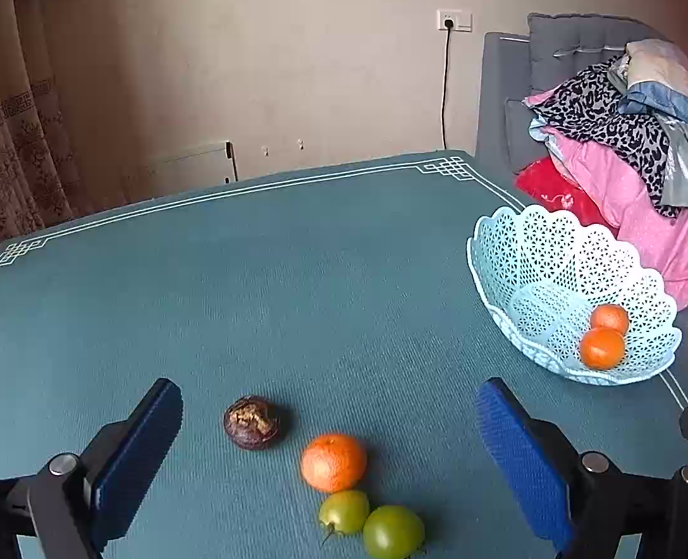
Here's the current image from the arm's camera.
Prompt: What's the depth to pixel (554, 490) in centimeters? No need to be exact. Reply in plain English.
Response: Pixel (554, 490) lies at roughly 6 cm from the camera.

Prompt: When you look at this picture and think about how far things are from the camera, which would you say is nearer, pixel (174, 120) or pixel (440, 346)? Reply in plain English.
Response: Of the two, pixel (174, 120) and pixel (440, 346), the one nearest the camera is pixel (440, 346).

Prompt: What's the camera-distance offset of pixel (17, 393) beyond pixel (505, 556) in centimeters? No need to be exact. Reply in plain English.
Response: Pixel (17, 393) is farther from the camera than pixel (505, 556) by 6 cm.

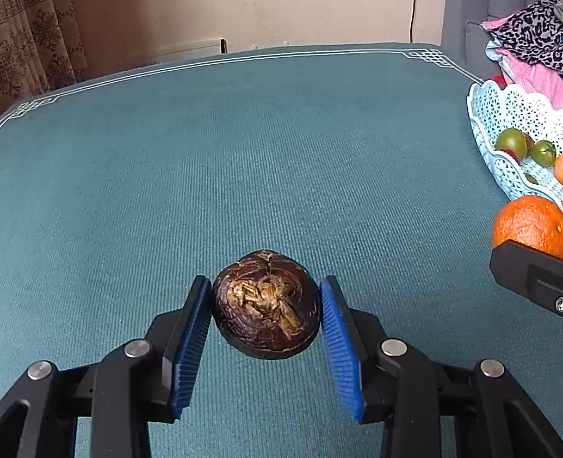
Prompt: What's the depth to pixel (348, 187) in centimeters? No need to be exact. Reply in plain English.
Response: Pixel (348, 187) lies at roughly 26 cm from the camera.

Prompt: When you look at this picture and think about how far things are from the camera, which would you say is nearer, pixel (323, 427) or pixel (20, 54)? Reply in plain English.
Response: Of the two, pixel (323, 427) and pixel (20, 54), the one nearest the camera is pixel (323, 427).

